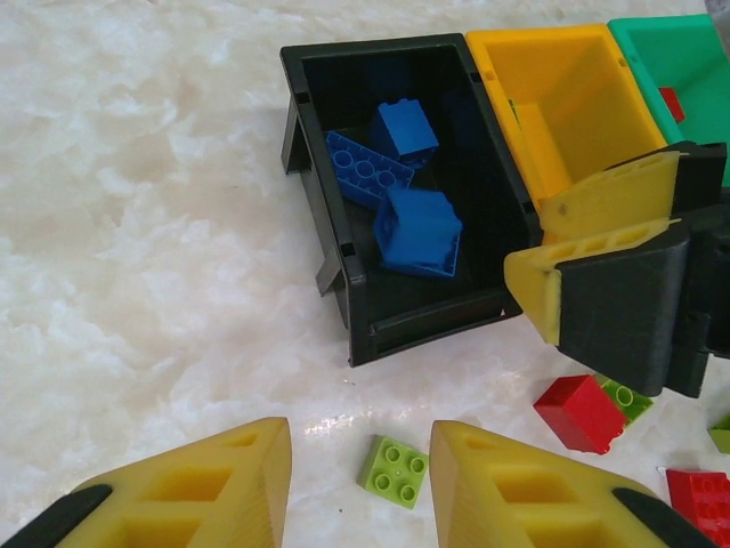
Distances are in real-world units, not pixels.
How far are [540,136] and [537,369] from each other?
194mm

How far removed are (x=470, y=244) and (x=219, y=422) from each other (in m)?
0.200

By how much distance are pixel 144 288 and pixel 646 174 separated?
275mm

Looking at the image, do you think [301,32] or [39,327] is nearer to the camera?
[39,327]

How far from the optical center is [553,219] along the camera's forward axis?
0.761 feet

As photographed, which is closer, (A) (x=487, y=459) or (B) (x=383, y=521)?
(A) (x=487, y=459)

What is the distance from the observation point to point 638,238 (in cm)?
14.9

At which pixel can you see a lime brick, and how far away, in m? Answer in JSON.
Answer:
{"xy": [396, 470], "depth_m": 0.259}

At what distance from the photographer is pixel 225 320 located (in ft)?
0.919

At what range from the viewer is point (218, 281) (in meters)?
0.286

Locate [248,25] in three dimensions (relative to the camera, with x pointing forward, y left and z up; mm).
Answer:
(342, 84, 194)

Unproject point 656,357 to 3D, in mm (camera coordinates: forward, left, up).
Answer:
(149, -100, -27)

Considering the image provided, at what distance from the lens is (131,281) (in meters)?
0.274

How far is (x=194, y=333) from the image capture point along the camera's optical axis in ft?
0.899

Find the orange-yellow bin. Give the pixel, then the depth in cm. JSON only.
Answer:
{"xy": [572, 104], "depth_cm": 35.1}

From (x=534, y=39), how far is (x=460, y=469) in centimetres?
31.4

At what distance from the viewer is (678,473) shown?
31.3cm

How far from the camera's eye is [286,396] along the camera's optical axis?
0.907 feet

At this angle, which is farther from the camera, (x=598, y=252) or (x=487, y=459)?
(x=598, y=252)
